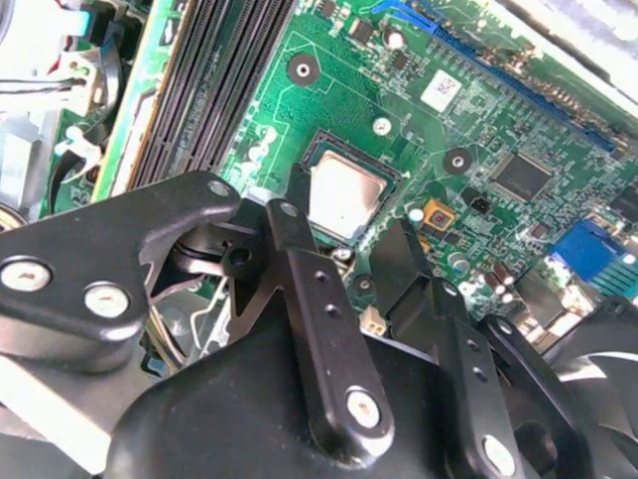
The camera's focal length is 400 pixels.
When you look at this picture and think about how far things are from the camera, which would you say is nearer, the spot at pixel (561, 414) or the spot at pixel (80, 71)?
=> spot at pixel (561, 414)
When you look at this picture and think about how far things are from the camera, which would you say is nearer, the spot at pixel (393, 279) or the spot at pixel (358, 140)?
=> spot at pixel (393, 279)
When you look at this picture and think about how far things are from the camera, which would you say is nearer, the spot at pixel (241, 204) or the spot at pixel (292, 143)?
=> spot at pixel (241, 204)
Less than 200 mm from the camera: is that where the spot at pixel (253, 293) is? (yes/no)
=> yes
